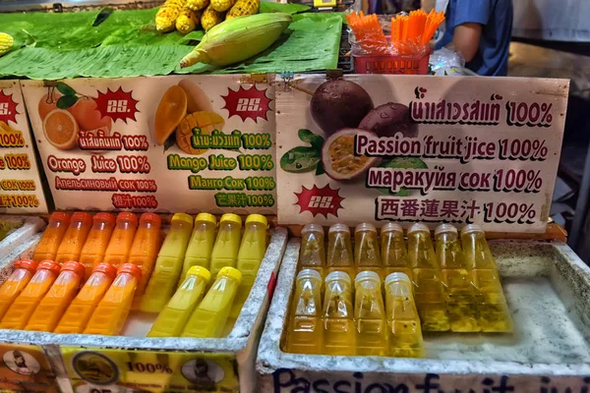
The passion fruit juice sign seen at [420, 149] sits 43.3in from the camera.
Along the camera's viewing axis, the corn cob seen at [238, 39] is 45.2in out.
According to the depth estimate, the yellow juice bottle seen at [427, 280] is 41.6in from the camera.
